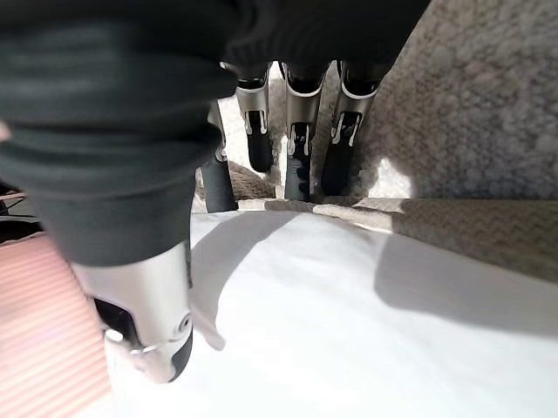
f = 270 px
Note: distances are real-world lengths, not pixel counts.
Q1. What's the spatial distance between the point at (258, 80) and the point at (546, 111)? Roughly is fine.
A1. 126 mm

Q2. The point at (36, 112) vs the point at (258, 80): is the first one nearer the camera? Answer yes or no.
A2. yes

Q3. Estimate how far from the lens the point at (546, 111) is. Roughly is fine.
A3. 101 mm

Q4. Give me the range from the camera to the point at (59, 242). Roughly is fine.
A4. 61 mm

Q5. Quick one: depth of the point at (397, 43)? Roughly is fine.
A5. 77 mm

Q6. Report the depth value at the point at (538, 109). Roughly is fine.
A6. 102 mm

